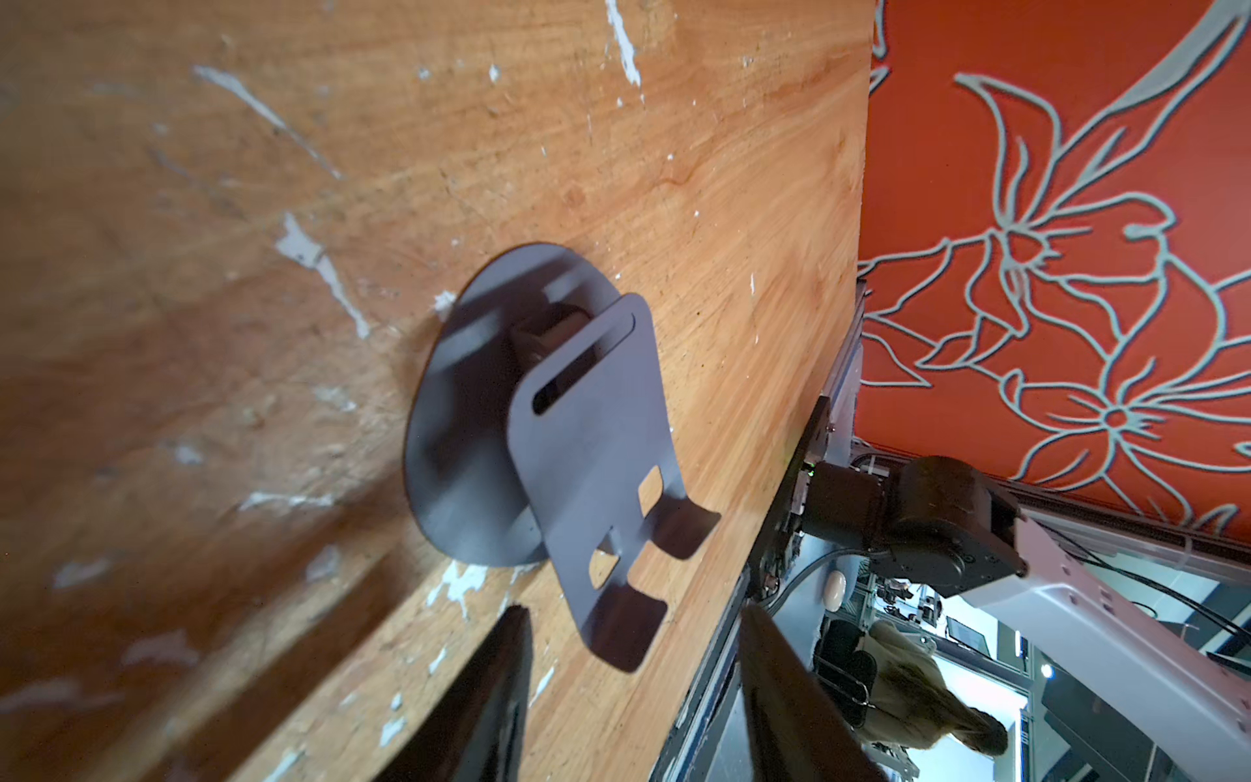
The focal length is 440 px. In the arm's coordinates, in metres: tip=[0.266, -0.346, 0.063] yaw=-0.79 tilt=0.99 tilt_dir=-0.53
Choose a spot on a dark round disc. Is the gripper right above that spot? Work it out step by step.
Dark round disc: at (466, 495)
Spot straight below the gripper: (501, 555)
Gap right in the picture ≈ -0.009 m
Gap up in the picture ≈ 0.021 m
Picture right, in the arm's axes = (cos(yaw), sin(yaw)) = (cos(-0.79), sin(-0.79)) = (0.704, -0.710)
Picture up, in the arm's axes = (-sin(yaw), cos(yaw)) = (0.710, 0.704)
Move = gap right × picture right + gap up × picture up = -0.009 × (0.704, -0.710) + 0.021 × (0.710, 0.704) = (0.009, 0.021) m
Goal = tip + move = (0.266, -0.346) + (0.009, 0.021) = (0.275, -0.325) m
Length of the move = √(0.009² + 0.021²) = 0.023 m
Lined up (within 0.02 m)? 0.023 ≥ 0.02, so no
